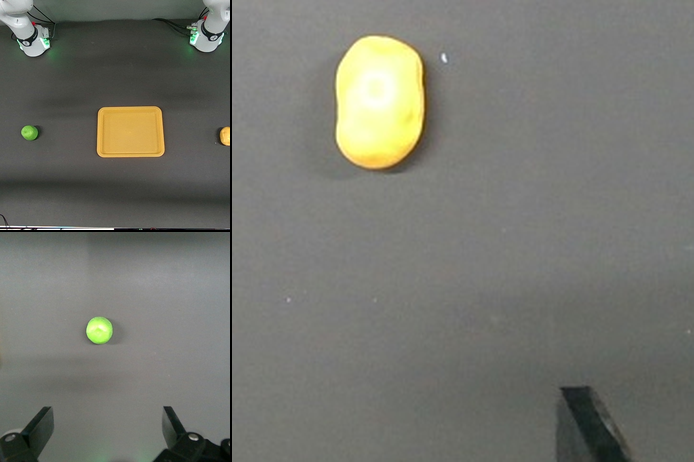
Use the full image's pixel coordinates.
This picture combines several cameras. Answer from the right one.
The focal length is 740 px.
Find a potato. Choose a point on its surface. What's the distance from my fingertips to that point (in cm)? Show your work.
Where the fingertips would meet: pixel (343, 437), depth ≈ 16.4 cm
Potato: pixel (381, 99), depth ≈ 50.1 cm
Forward = object depth − fingertip depth = 50.1 − 16.4 = 33.7 cm
Right of the fingertips ≈ 0.4 cm
Down from the fingertips ≈ -10.2 cm
Total distance = √(forward² + right² + down²) = √(33.7² + 0.4² + (-10.2)²) = 35.2 cm
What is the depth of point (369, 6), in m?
0.550
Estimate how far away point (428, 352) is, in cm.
56.8
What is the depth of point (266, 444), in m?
0.579
